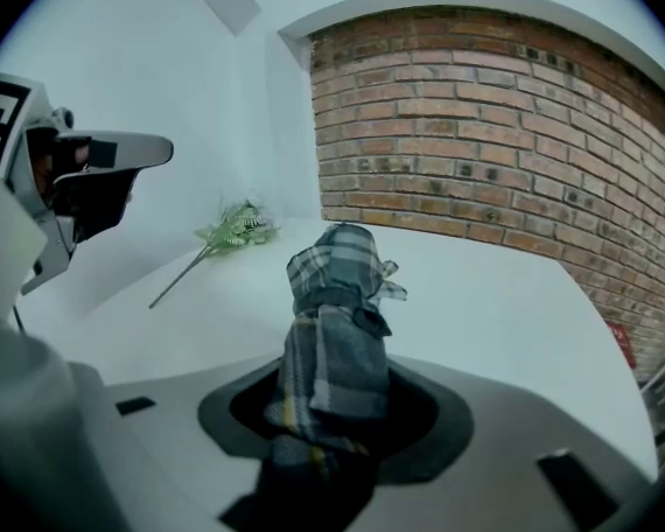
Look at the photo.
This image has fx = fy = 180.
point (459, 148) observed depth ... 0.389 meters
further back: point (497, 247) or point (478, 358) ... Point (497, 247)
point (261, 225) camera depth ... 0.351 meters
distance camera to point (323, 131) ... 0.554 meters
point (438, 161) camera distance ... 0.436 meters
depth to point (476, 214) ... 0.443 meters
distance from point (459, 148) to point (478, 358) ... 0.554 meters
